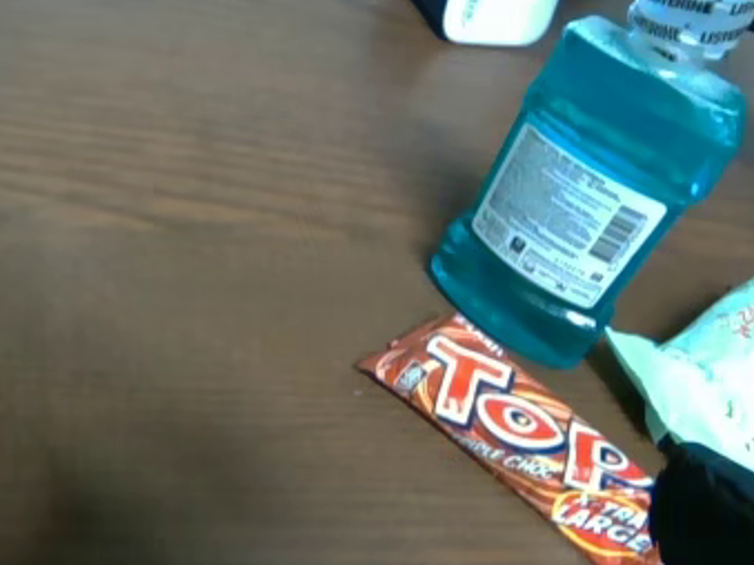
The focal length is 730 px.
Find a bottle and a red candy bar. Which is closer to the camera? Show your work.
Bottle: pixel (623, 136), depth ≈ 24.1 cm
Red candy bar: pixel (445, 370), depth ≈ 27.3 cm
Compare the depths: 24.1 < 27.3
Answer: bottle
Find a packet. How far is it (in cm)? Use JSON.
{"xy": [752, 385], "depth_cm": 28.9}
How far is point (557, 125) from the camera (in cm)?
25.5
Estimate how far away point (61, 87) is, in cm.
37.0
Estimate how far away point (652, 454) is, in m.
0.286
